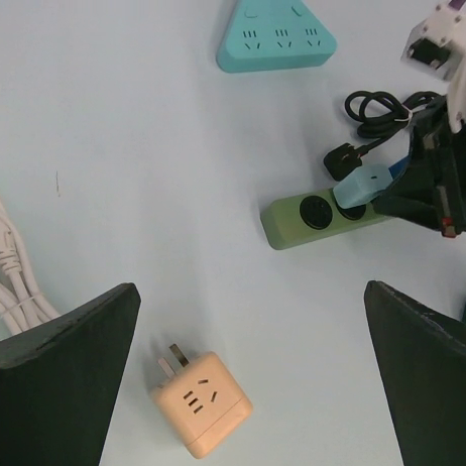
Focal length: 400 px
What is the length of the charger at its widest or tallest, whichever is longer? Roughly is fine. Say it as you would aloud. fifty-nine millimetres
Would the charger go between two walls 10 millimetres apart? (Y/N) N
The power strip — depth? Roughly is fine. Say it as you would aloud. three hundred ninety-one millimetres
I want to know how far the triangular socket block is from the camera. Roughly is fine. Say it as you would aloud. four hundred fifty-six millimetres
